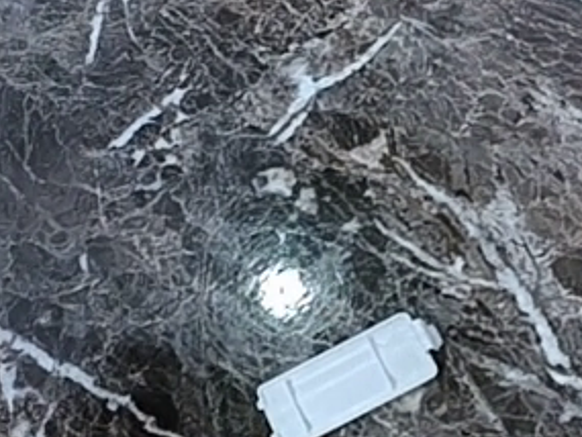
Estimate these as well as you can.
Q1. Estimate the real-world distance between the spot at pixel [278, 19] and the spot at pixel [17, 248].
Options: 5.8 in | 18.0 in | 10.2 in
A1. 5.8 in

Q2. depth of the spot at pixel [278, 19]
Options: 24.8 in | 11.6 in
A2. 11.6 in

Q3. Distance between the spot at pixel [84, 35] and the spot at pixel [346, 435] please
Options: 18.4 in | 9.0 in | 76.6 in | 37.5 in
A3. 9.0 in

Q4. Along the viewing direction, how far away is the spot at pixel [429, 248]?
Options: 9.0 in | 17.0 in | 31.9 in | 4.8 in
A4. 9.0 in

